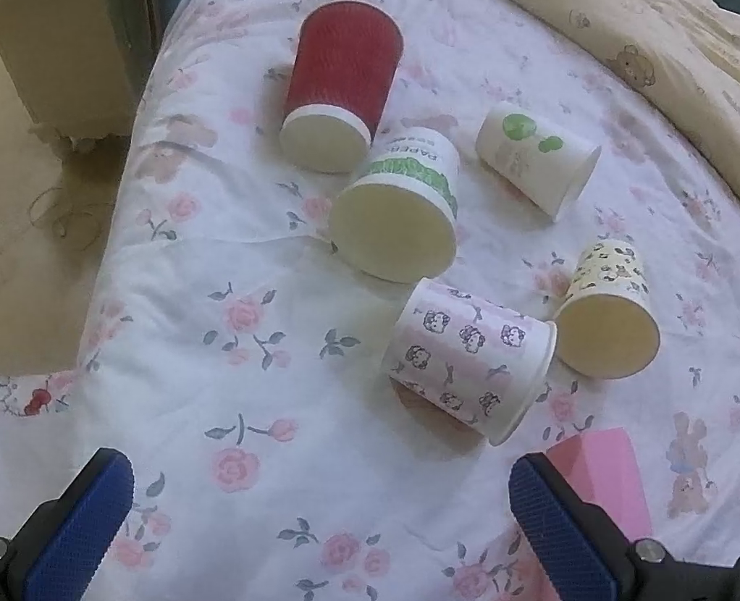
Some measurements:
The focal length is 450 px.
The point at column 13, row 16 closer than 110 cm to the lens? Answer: yes
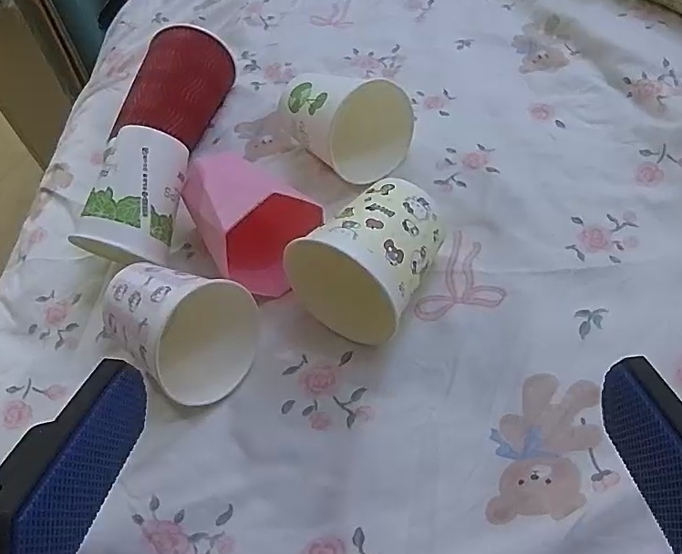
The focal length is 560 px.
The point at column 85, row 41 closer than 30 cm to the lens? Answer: no
